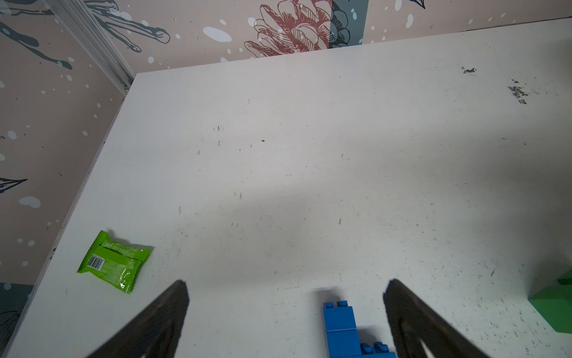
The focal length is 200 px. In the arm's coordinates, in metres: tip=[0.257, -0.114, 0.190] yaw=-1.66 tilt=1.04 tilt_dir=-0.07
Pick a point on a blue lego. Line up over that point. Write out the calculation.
Blue lego: pixel (344, 347)
Spot straight below the gripper: (291, 302)
Offset right in the picture ≈ 0.052 m
Offset up in the picture ≈ -0.038 m
Picture right, in the arm's axes = (cos(yaw), sin(yaw)) = (cos(-1.66), sin(-1.66)) = (-0.089, -0.996)
Picture up, in the arm's axes = (-sin(yaw), cos(yaw)) = (0.996, -0.089)
Move = offset right × picture right + offset up × picture up = 0.052 × (-0.089, -0.996) + (-0.038) × (0.996, -0.089) = (-0.042, -0.048) m
Goal = tip + move = (0.257, -0.114) + (-0.042, -0.048) = (0.215, -0.162) m
Length of the move = √((-0.042)² + (-0.048)²) = 0.064 m
Already lined up (within 0.02 m)? 0.064 ≥ 0.02, so no
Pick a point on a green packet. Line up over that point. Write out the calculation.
Green packet: pixel (114, 260)
Spot straight below the gripper: (291, 302)
Offset right in the picture ≈ -0.240 m
Offset up in the picture ≈ 0.048 m
Picture right, in the arm's axes = (cos(yaw), sin(yaw)) = (cos(-1.66), sin(-1.66)) = (-0.089, -0.996)
Picture up, in the arm's axes = (-sin(yaw), cos(yaw)) = (0.996, -0.089)
Move = offset right × picture right + offset up × picture up = -0.240 × (-0.089, -0.996) + 0.048 × (0.996, -0.089) = (0.069, 0.235) m
Goal = tip + move = (0.257, -0.114) + (0.069, 0.235) = (0.326, 0.121) m
Length of the move = √(0.069² + 0.235²) = 0.245 m
Already lined up (within 0.02 m)? 0.245 ≥ 0.02, so no
